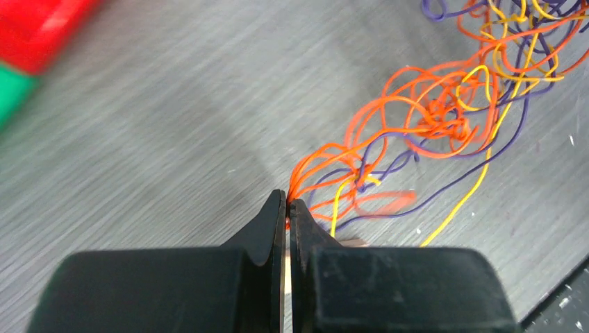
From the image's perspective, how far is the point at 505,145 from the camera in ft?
0.781

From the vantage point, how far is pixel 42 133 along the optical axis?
0.564 feet

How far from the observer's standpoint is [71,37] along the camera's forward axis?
6.74 inches

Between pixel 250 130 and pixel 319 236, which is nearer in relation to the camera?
pixel 319 236

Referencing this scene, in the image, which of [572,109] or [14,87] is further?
[572,109]

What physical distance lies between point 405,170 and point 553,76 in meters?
0.152

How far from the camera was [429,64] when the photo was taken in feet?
0.719

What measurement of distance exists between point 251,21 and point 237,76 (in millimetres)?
36

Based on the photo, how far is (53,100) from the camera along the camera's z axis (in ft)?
0.563

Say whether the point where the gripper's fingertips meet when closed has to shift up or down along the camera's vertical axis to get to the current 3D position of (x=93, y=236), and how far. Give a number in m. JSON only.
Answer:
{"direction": "down", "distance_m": 0.024}

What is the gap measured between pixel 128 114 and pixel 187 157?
4.2 centimetres

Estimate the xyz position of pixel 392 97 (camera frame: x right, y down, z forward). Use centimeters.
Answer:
(7.0, -5.0, 21.5)

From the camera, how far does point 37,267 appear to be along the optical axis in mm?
176

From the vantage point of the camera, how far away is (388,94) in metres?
0.214

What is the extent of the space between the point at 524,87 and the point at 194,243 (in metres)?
0.277

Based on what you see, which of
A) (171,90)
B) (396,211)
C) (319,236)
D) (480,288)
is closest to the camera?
(480,288)

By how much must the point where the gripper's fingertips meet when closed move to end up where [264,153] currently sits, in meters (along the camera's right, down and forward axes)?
(-0.017, -0.027, 0.050)

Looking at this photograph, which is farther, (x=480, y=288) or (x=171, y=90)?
(x=171, y=90)

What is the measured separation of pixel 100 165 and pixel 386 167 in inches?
7.39

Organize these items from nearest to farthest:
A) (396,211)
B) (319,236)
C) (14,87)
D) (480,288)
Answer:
(480,288) < (319,236) < (14,87) < (396,211)

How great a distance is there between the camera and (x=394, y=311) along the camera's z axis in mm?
30

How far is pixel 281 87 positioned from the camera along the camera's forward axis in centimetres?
19.8

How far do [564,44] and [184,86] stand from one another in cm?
29.7

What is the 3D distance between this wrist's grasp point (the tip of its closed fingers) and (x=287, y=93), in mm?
84

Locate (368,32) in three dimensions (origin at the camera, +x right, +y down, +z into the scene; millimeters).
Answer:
(51, -94, 208)

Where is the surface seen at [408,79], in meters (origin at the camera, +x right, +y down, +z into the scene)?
(0.082, -0.064, 0.216)

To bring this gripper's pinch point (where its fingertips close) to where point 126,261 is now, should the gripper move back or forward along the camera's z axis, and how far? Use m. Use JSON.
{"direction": "back", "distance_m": 0.116}
